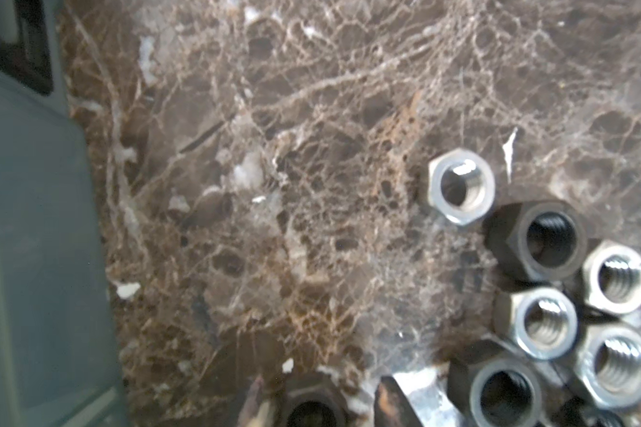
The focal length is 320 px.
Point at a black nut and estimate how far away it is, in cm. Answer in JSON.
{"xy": [534, 233], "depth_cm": 10.7}
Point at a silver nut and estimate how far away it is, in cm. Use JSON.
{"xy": [534, 313], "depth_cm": 11.0}
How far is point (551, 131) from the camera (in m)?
0.116
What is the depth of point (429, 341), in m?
0.109
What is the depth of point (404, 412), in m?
0.079
